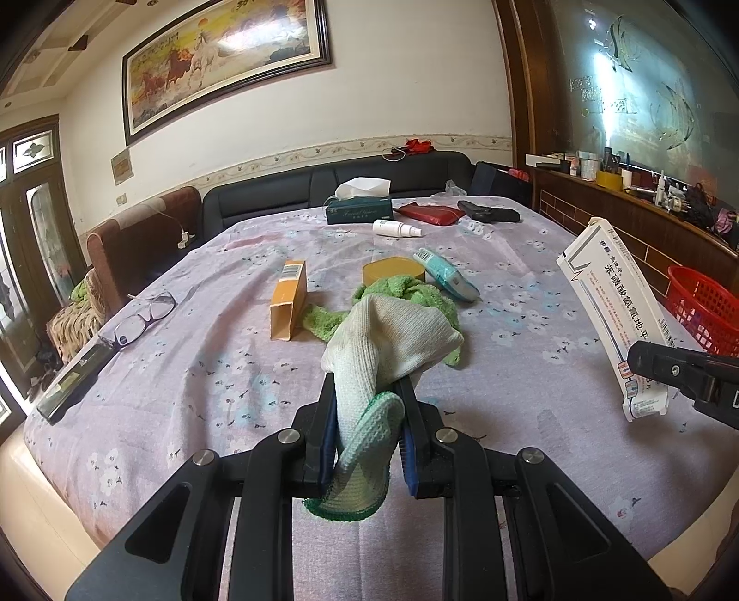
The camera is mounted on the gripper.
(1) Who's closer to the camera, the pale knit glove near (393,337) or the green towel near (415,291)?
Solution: Looks like the pale knit glove.
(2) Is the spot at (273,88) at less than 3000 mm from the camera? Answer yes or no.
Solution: yes
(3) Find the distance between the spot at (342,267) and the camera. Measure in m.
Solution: 0.419 m or so.
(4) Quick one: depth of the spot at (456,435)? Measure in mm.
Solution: It's 77 mm away.
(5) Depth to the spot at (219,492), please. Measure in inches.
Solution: It's roughly 2.2 in from the lens.
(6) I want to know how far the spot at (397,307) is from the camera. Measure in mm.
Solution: That's 124 mm.
